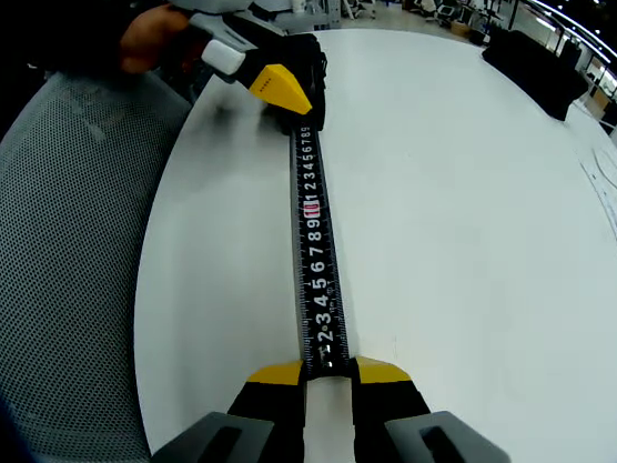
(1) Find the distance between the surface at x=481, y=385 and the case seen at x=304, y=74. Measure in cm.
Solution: 25.6
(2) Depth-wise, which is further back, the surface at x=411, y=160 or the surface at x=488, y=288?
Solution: surface at x=411, y=160
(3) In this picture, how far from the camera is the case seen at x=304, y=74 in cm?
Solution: 16.0
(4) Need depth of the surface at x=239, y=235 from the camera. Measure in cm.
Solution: 16.4
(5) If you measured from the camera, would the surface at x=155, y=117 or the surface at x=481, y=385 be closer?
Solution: surface at x=481, y=385
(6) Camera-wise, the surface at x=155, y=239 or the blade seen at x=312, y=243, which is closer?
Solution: blade seen at x=312, y=243
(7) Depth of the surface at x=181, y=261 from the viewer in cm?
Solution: 16.1
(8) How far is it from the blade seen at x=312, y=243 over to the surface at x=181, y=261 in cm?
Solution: 10.4
